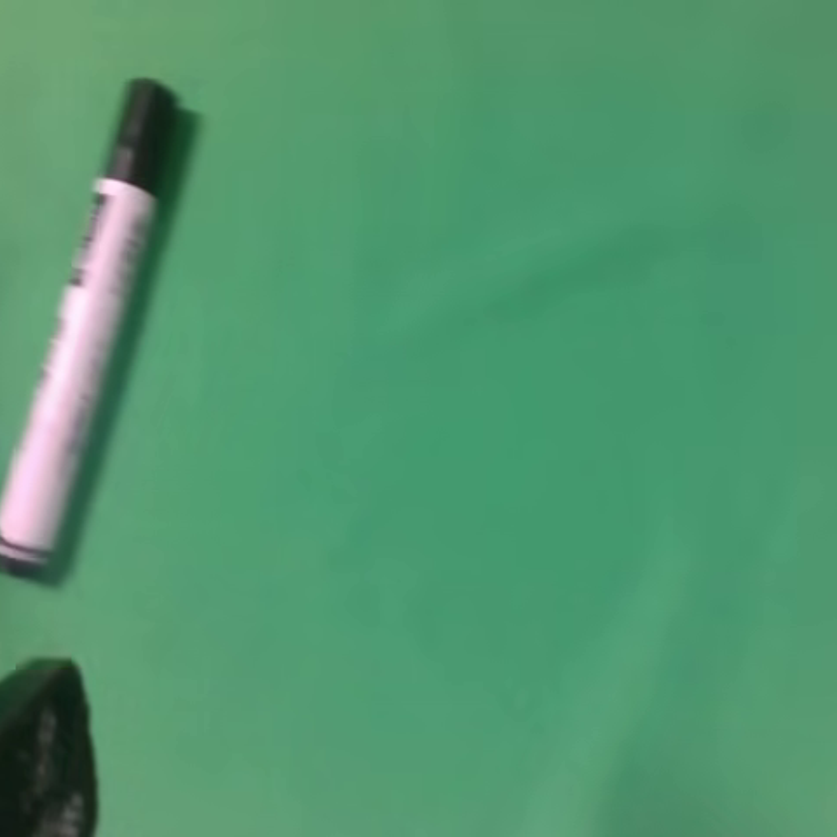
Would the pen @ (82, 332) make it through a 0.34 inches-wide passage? no
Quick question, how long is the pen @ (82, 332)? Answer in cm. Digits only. 14.6
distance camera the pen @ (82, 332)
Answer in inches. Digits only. 11.8
